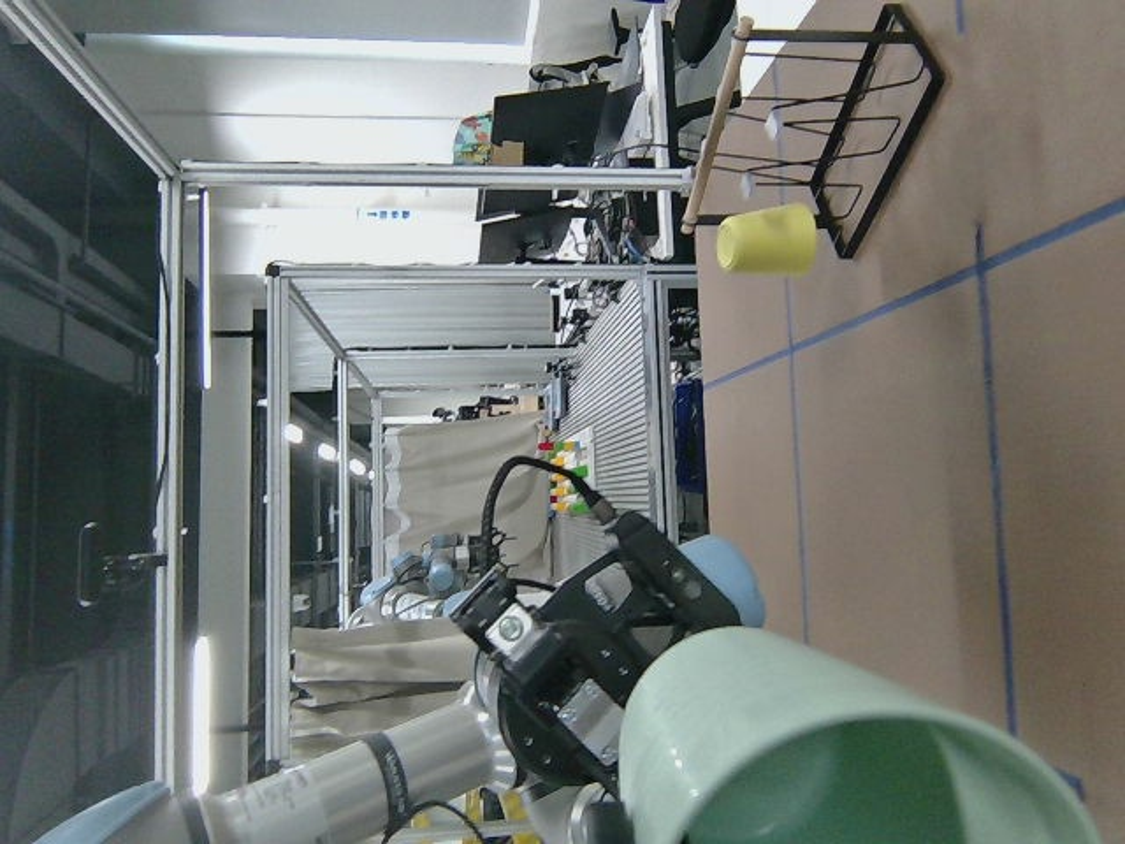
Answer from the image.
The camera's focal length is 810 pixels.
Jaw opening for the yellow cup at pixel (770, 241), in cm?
~6.5 centimetres
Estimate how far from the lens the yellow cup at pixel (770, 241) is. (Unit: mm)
~831 millimetres
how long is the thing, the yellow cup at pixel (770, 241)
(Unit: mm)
~98 millimetres
